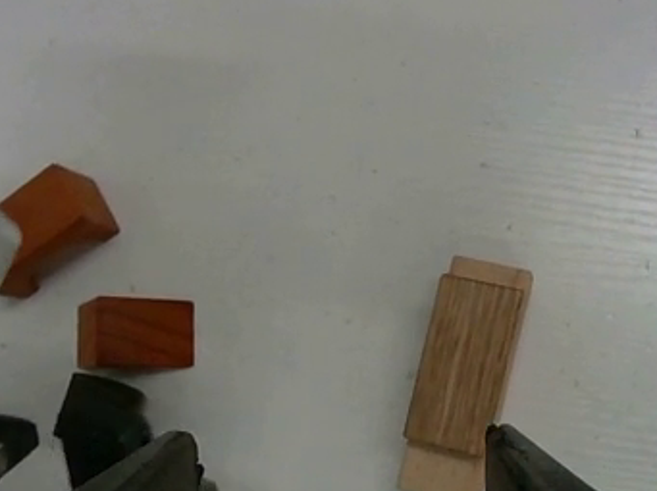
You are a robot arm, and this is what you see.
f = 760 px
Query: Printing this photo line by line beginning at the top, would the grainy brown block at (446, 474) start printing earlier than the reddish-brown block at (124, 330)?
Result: No.
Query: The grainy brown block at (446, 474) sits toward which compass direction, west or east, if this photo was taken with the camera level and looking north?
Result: East.
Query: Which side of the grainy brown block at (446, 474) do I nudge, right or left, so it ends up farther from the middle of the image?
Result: Left.
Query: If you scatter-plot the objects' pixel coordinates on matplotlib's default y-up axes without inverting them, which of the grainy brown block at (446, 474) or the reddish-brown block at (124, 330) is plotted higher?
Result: The grainy brown block.
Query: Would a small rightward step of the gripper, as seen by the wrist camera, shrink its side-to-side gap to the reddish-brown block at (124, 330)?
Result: No.
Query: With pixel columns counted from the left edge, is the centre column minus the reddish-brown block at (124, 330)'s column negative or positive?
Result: Positive.
